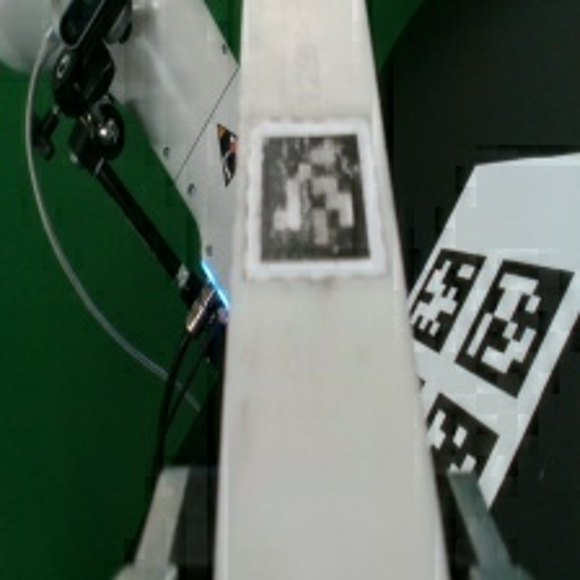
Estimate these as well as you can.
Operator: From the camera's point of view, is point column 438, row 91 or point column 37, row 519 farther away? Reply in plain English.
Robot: Comparing point column 37, row 519 with point column 438, row 91, the object at greater depth is point column 37, row 519.
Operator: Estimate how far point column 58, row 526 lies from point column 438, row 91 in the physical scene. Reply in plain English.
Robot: distance from point column 438, row 91 to point column 58, row 526 is roughly 0.775 metres
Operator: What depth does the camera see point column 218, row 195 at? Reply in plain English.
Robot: The distance between the camera and point column 218, row 195 comes out to 0.464 metres.
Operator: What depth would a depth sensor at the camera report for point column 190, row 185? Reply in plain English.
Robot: The distance between the lens and point column 190, row 185 is 0.470 metres.
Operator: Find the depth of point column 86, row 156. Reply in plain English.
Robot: The camera sees point column 86, row 156 at a depth of 0.572 metres.
